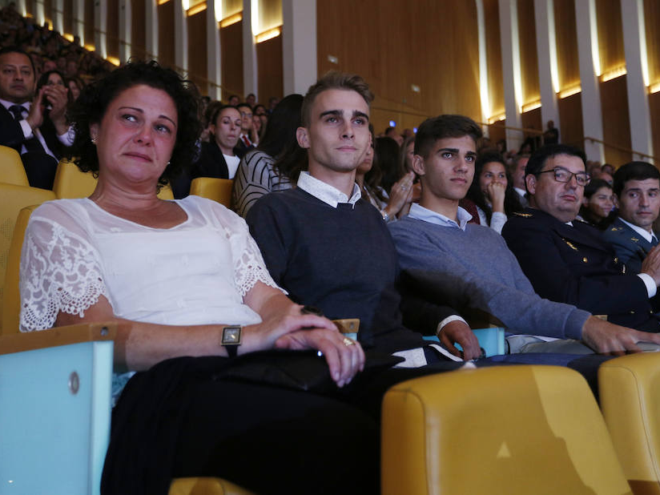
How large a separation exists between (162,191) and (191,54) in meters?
9.48

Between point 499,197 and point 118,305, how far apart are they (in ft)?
7.94

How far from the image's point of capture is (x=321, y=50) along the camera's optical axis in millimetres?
9516

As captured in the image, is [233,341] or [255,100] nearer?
[233,341]

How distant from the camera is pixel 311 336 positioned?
1.15 meters

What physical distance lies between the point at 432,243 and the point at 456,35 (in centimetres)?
1043

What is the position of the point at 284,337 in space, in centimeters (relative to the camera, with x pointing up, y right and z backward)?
(-16, -8, -117)

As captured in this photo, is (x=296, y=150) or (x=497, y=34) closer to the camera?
(x=296, y=150)

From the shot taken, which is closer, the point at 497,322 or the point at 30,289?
the point at 30,289

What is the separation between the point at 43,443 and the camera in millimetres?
1063

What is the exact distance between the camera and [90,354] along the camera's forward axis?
3.16ft

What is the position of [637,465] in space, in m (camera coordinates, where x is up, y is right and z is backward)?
(-0.36, 0.51, -1.10)

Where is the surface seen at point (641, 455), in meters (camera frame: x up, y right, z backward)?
(-0.34, 0.51, -1.10)

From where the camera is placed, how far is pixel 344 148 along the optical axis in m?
1.90

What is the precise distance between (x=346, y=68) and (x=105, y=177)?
28.6 feet

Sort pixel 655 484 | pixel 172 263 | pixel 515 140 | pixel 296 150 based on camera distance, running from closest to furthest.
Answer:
pixel 655 484, pixel 172 263, pixel 296 150, pixel 515 140

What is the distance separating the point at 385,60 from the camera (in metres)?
10.5

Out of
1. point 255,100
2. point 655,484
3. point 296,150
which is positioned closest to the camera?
point 655,484

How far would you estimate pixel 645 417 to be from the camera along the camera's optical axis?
1109 mm

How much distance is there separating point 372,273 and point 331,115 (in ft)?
1.66

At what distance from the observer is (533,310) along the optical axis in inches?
70.6

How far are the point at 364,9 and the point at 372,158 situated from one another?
25.9 ft

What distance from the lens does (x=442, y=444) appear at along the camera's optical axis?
2.54 ft
